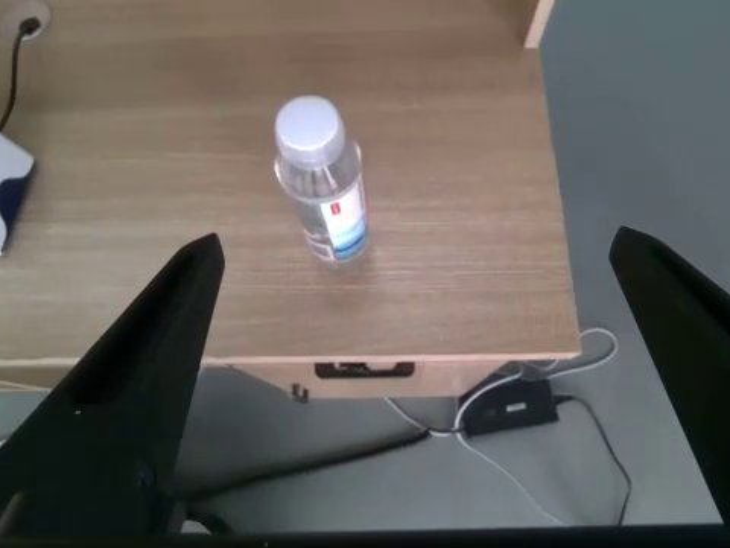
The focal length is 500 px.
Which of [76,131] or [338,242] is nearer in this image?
[338,242]

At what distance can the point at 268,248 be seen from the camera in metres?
0.479

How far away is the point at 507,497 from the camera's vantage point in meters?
1.073

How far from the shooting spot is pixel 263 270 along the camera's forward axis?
47.2 cm

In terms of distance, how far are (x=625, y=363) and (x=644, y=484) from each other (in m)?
0.263

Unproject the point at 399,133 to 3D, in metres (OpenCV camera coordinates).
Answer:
(0.035, -0.146, 0.514)

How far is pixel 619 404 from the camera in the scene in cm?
111.5

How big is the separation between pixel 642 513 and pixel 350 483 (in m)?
0.632

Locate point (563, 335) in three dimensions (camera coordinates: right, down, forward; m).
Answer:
(0.179, 0.056, 0.445)

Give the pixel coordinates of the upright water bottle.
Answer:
(321, 183)

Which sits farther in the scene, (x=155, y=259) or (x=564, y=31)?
(x=564, y=31)

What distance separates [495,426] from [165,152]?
0.903m

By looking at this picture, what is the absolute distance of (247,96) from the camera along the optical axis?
0.533 meters

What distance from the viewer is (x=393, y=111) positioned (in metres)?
0.522

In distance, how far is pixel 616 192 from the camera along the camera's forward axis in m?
1.252

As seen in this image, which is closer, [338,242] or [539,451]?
[338,242]

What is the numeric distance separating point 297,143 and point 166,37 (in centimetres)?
38.3

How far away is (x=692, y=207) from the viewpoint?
123.0cm
